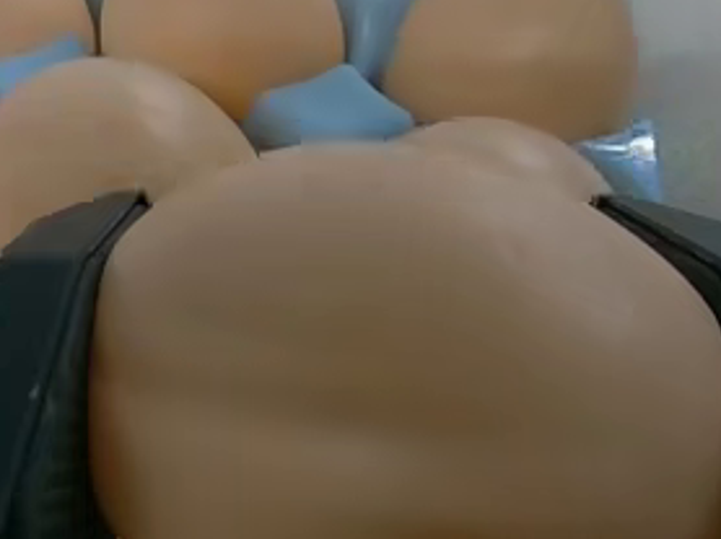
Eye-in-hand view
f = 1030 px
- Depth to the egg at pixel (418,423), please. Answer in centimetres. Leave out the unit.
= 6.7
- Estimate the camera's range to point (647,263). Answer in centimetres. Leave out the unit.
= 7.4
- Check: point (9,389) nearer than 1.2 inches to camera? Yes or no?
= No.
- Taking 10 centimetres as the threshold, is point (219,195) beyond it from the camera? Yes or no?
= No.
